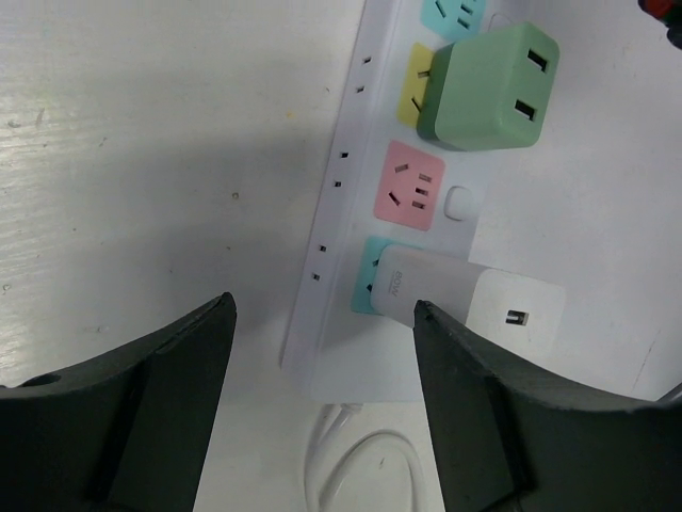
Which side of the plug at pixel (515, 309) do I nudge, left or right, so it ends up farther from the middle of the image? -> left
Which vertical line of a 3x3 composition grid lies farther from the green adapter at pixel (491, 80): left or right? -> left
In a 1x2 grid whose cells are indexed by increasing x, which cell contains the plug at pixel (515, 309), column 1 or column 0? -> column 1
